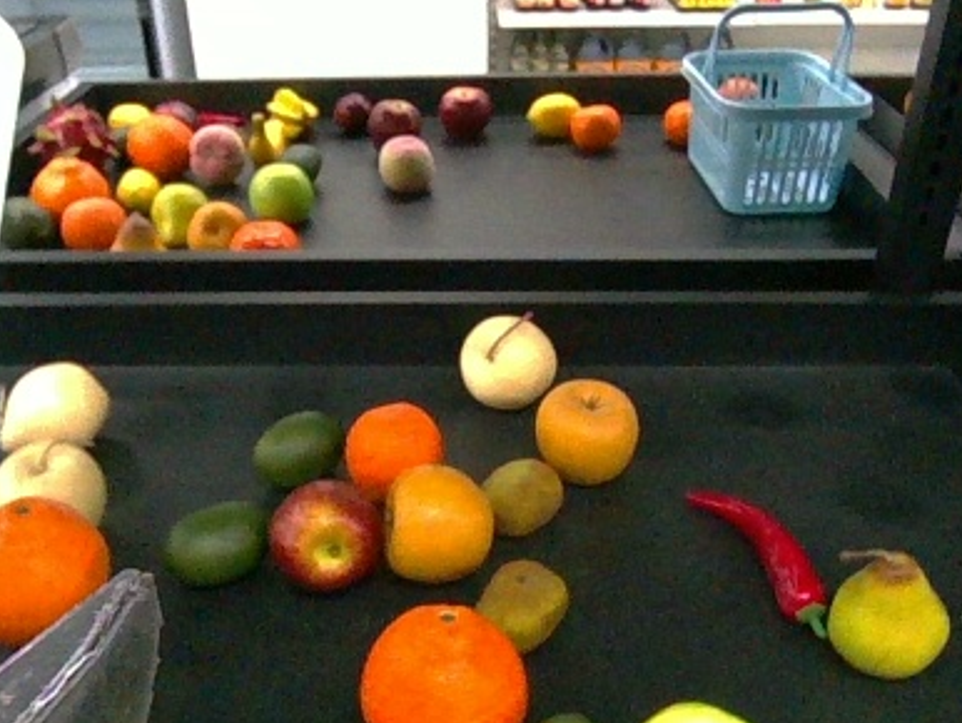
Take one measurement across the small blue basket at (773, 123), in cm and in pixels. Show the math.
Physical size ≈ 24.8 cm
Opposite edges: (694, 109), (871, 109)
Size in the image = 871 − 694 = 177 px
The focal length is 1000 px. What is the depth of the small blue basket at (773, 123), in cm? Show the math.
Distance = focal length × physical size / size in the image = 1000 × 24.8 / 177 = 140.1 cm
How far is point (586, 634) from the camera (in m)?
0.693
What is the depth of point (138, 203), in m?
1.327
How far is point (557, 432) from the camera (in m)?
0.831
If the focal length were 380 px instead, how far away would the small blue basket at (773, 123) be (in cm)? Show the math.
Distance = focal length × physical size / size in the image = 380 × 24.8 / 177 = 53.2 cm
